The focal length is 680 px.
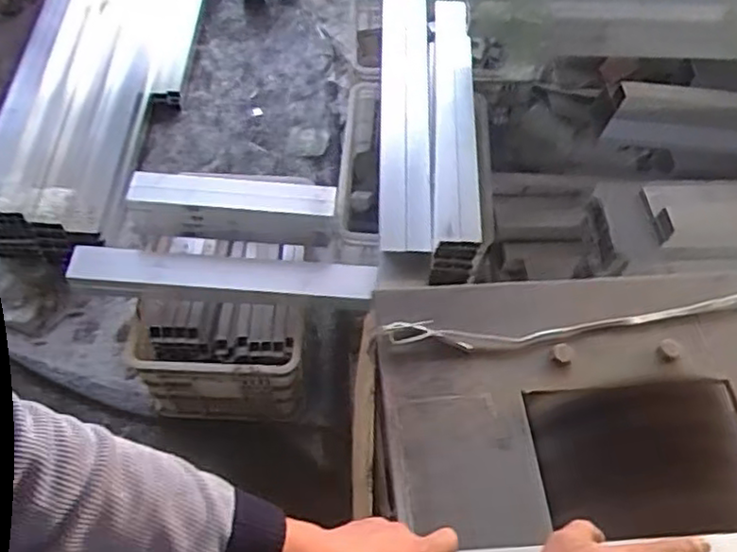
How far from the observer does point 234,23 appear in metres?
2.24

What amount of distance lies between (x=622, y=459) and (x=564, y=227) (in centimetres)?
102.9

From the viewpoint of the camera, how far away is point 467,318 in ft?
2.66

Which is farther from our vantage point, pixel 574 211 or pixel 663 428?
pixel 574 211

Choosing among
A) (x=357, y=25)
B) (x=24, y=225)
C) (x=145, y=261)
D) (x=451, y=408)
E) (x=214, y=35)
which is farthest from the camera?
(x=214, y=35)

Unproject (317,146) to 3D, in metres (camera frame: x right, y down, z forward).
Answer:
(-0.143, -0.365, 1.918)

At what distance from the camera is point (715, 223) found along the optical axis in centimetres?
126.0

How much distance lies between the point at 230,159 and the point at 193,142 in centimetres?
15.7

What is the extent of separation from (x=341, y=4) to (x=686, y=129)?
3.946 feet

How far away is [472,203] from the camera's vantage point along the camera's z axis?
127.2 centimetres

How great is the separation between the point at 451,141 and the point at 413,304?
2.435ft

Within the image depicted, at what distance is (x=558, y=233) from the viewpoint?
165.1cm

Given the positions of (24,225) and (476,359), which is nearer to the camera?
(476,359)

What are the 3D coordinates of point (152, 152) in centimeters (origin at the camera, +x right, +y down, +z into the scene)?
(-63.6, -36.3, 199.8)

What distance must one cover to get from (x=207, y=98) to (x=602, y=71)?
1202mm

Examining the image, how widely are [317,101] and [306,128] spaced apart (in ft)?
0.41

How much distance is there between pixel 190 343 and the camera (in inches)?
56.12

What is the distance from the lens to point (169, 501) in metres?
0.45

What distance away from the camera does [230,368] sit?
1.31 meters

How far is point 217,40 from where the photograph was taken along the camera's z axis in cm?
217.9

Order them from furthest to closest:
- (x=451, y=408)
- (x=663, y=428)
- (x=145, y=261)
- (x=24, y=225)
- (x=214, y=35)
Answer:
(x=214, y=35) > (x=24, y=225) > (x=145, y=261) > (x=451, y=408) > (x=663, y=428)

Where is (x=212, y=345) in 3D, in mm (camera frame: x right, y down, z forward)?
(-329, 146, 1428)

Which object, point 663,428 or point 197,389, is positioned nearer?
point 663,428
